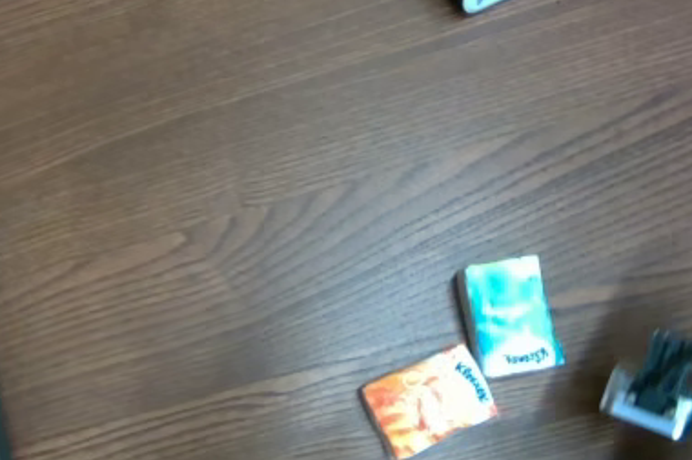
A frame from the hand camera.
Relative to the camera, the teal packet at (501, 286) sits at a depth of 0.384 m.
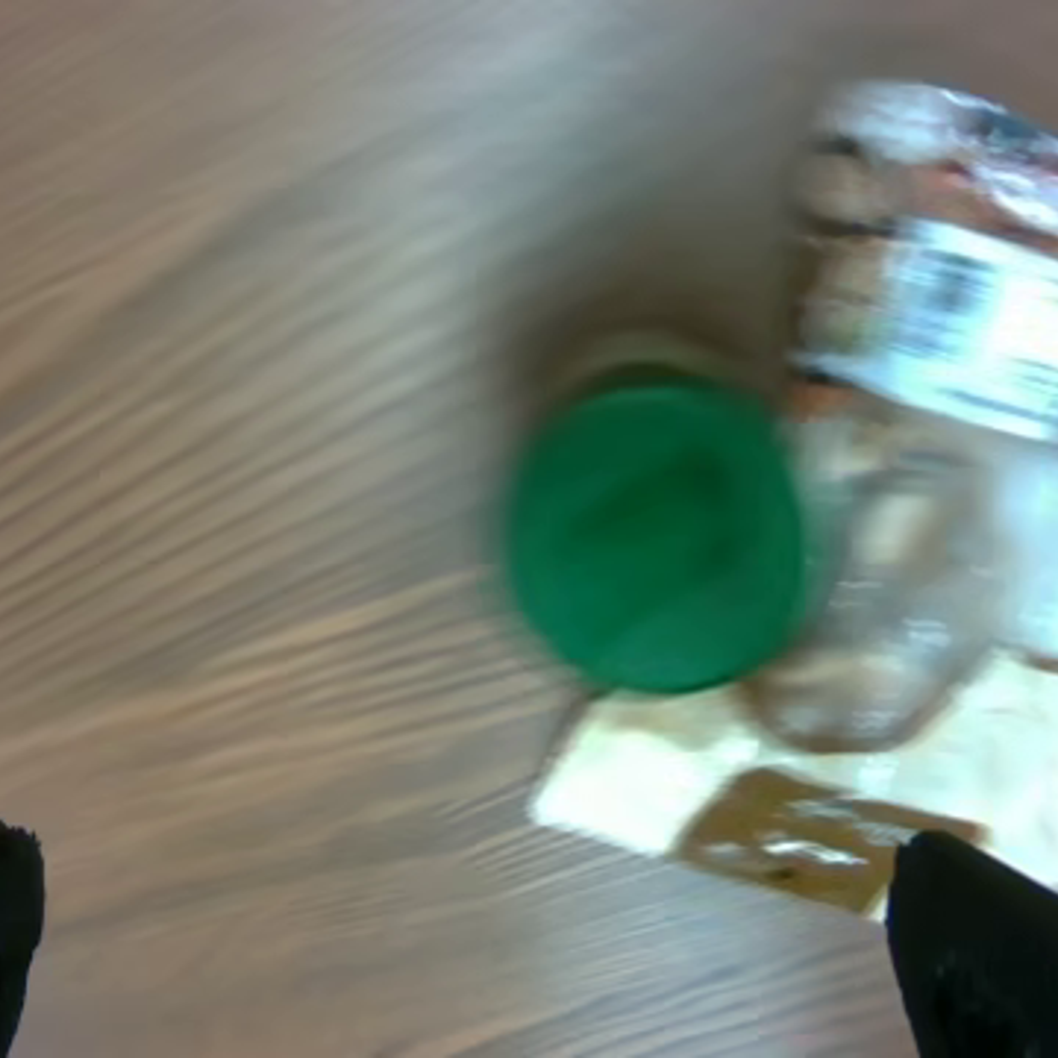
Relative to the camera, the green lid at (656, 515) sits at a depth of 0.184 m.
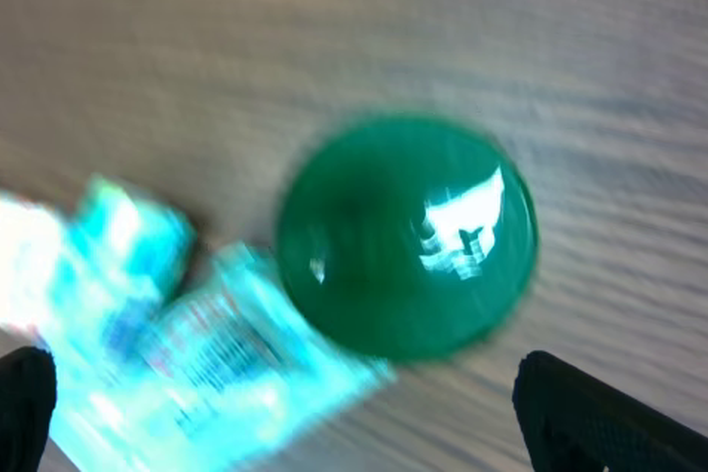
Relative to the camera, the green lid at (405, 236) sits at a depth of 0.117 m.
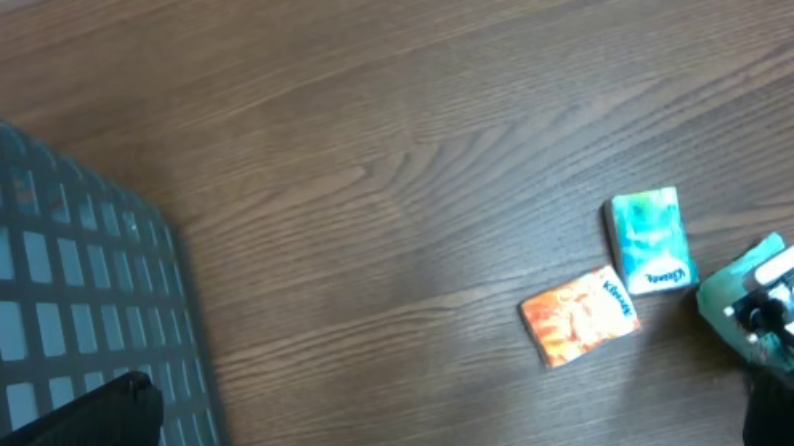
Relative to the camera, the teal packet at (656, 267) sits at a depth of 0.377 m.
